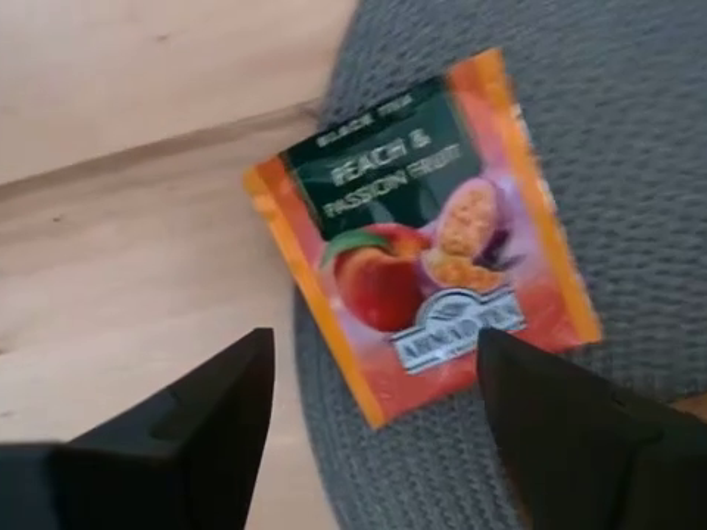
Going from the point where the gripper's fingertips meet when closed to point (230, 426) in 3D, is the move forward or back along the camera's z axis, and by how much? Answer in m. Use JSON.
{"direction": "back", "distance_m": 0.036}

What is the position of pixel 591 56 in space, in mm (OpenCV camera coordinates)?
(56, -49, 113)

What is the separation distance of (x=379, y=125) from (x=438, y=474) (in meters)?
0.098

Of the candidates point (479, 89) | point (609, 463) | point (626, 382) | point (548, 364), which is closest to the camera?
point (609, 463)

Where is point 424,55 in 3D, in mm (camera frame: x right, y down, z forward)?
(17, -49, 113)

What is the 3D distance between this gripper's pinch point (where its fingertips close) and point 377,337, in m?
0.015

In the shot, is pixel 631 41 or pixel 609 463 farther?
pixel 631 41

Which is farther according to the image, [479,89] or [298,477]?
[298,477]

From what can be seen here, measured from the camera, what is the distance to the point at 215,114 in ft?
0.384

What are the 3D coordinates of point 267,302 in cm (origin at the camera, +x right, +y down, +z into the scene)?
(-2.3, 1.0, 12.8)

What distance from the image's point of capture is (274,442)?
138 mm

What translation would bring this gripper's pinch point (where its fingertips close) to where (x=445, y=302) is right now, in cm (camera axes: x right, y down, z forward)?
(1.7, -1.1, 1.2)

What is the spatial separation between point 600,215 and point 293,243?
77mm

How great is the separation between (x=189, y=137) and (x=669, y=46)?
0.381 feet

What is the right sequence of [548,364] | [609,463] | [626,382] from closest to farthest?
[609,463] → [548,364] → [626,382]

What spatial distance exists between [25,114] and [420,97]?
9.9cm

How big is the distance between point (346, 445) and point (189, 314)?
5.8 cm

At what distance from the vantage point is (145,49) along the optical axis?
0.114 meters

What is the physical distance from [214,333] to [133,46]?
0.076m

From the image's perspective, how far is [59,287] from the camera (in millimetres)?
128

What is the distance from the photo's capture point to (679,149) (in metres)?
0.118

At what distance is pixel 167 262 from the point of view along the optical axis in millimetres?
126

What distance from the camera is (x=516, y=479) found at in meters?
0.089

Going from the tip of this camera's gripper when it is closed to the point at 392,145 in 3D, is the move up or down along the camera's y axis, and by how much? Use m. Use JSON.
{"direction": "up", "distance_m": 0.049}

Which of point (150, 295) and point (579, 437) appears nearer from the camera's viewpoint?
point (579, 437)

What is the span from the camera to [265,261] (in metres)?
0.125

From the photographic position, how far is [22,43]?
0.371 feet
